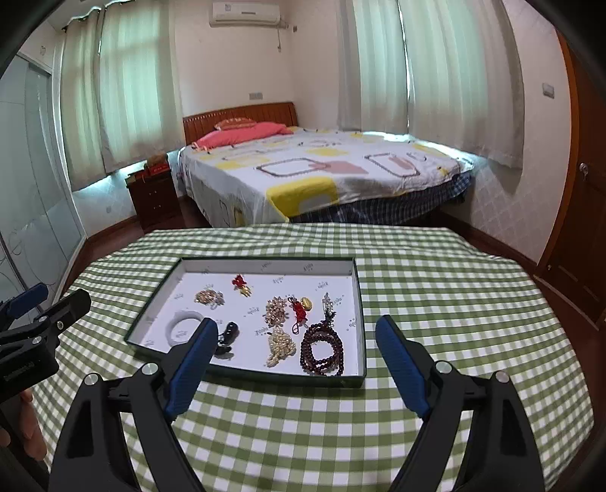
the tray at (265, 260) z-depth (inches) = 16
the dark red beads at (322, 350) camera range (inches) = 11
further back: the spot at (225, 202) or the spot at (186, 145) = spot at (186, 145)
